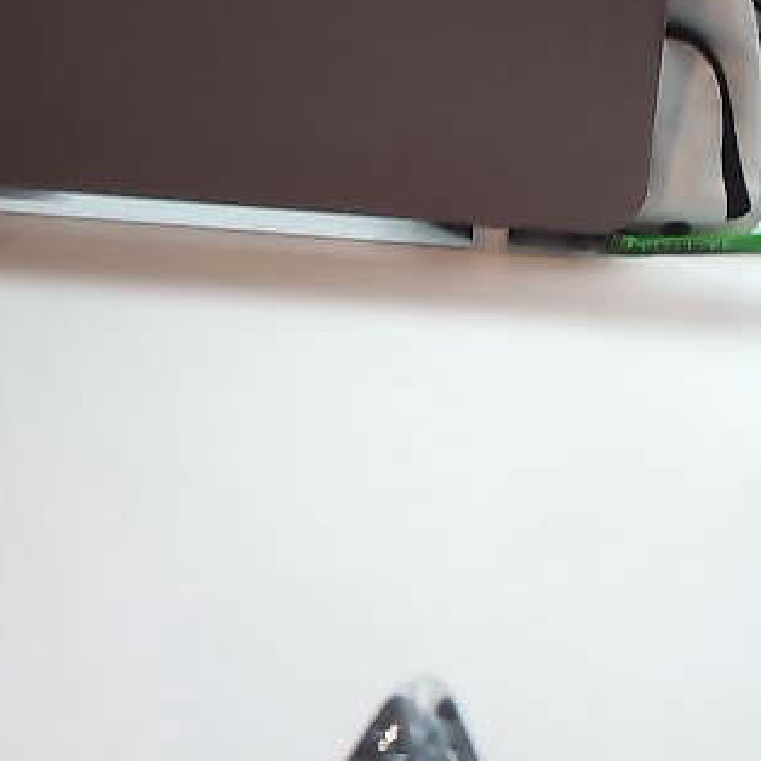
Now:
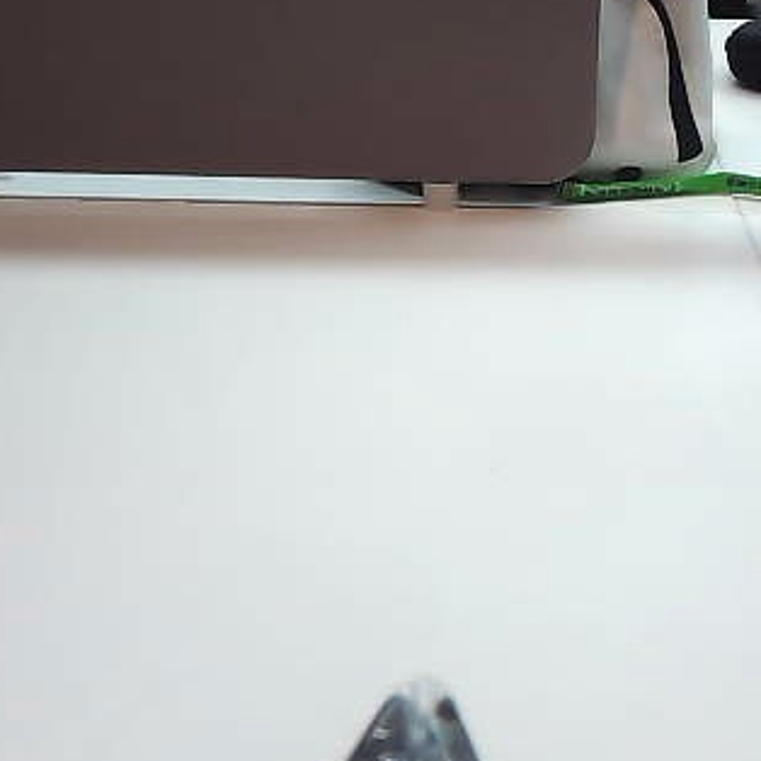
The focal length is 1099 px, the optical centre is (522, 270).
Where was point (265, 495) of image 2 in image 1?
[320, 533]
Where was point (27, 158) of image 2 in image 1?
[88, 180]
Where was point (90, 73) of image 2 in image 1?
[157, 101]
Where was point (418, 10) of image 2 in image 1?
[481, 58]
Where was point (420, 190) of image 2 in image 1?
[471, 233]
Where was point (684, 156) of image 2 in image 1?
[733, 214]
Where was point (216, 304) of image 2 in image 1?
[270, 336]
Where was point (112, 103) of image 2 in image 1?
[175, 131]
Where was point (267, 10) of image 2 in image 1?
[334, 50]
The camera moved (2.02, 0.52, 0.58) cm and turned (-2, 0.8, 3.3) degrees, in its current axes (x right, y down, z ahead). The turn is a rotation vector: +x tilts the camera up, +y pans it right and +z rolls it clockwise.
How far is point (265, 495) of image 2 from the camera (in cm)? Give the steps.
Match in image 1: (320, 533)
Lens distortion: small
Corrected for the turn = (320, 533) rotated by (2, -0.8, -3.3) degrees = (320, 505)
Disparity in x = 320 - 265 = 55 px
Pixels from centre = 320 - 522 = -202 px
Depth = (focal length × move right - pixels from centre × move ahead) / disparity = (1099 × 2.02 - (-202) × 0.58) / 55 = (2219.98 - (-117.16)) / 55 = 2337.14 / 55 = 42.5 cm
